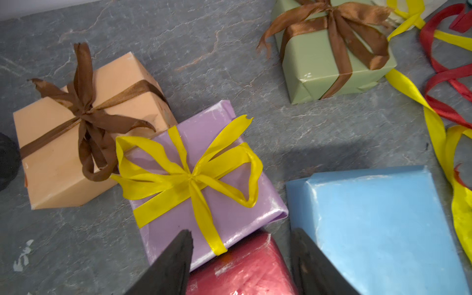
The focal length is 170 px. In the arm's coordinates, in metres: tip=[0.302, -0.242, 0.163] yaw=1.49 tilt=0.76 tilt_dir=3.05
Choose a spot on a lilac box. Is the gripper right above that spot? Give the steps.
Lilac box: pixel (166, 224)
Spot straight below the gripper: (236, 223)
Offset right in the picture ≈ -0.068 m
Offset up in the picture ≈ -0.002 m
Picture right, in the arm's axes = (cos(yaw), sin(yaw)) = (cos(1.49), sin(1.49)) = (0.081, 0.997)
Picture up, in the arm's axes = (-sin(yaw), cos(yaw)) = (-0.997, 0.081)
Move = offset right × picture right + offset up × picture up = -0.068 × (0.081, 0.997) + (-0.002) × (-0.997, 0.081) = (-0.004, -0.068) m
Target = tip + move = (0.302, -0.242) + (-0.004, -0.068) = (0.298, -0.310) m
Distance to move = √((-0.004)² + (-0.068)²) = 0.068 m
Lined up (within 0.02 m)? 0.068 ≥ 0.02, so no
